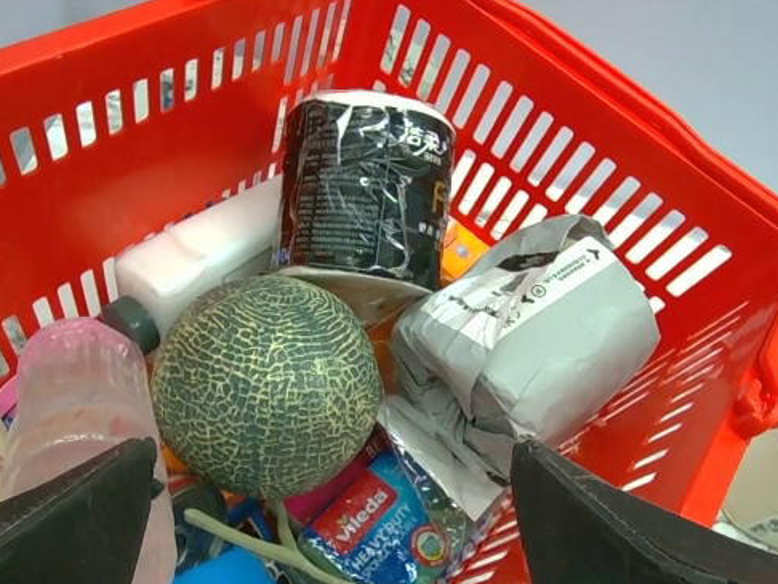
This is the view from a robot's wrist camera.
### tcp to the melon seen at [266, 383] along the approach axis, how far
9.9cm

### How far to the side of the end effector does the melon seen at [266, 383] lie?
left: 3.5cm

